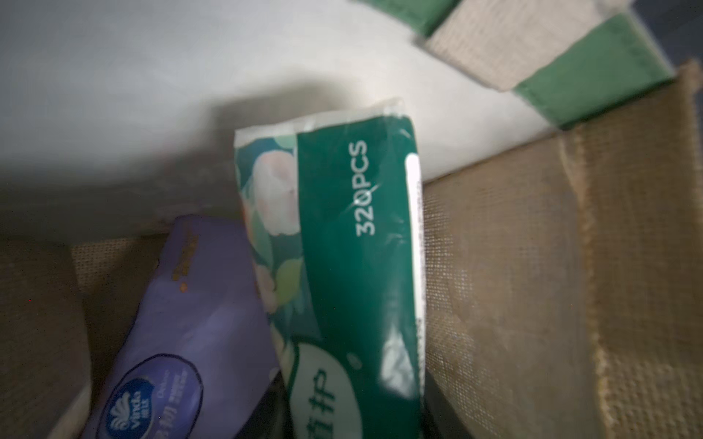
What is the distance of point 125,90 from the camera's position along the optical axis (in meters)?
0.060

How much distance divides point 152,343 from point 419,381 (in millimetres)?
139

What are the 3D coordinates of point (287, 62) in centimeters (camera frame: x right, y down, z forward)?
(-1.6, -3.7, 6.2)

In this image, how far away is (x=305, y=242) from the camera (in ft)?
0.205

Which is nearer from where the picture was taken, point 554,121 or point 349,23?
point 349,23

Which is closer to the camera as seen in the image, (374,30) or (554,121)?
(374,30)

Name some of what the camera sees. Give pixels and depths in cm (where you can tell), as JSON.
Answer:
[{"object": "dark green tissue pack", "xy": [342, 247], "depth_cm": 6.0}, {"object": "jute wall", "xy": [532, 265]}, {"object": "purple pack", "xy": [190, 323]}]

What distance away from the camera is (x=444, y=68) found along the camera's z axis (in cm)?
6.8

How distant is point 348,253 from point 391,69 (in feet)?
0.159

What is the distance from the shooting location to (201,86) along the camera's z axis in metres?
0.064

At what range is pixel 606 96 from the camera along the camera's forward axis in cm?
7.0

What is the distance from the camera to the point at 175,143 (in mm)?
80

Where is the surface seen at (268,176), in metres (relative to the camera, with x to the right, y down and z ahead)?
(-0.021, -0.010, 0.062)

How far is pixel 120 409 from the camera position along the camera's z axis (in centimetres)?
11.4

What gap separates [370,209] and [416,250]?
0.015 meters

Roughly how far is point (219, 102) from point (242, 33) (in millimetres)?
21

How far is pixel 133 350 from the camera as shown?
0.417 feet
